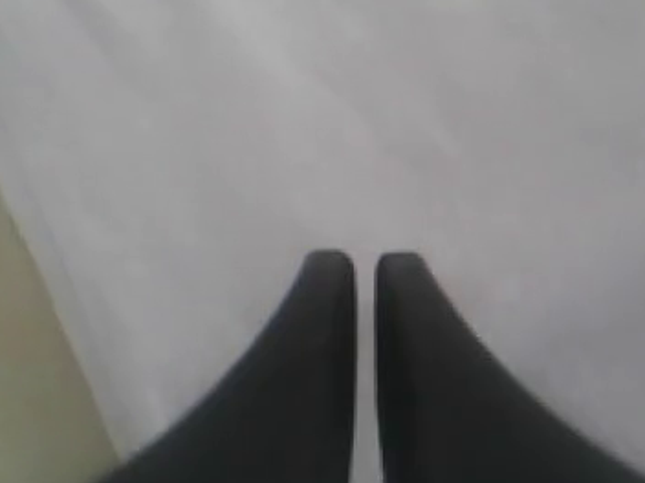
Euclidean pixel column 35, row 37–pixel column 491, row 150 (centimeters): 9.8
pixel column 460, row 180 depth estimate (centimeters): 19.6
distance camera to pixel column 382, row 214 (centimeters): 19.1
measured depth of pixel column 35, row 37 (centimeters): 17.5
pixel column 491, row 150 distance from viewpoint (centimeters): 19.8
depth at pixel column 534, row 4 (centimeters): 20.2
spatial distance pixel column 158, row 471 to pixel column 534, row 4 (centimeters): 15.9
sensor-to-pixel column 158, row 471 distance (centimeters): 7.5
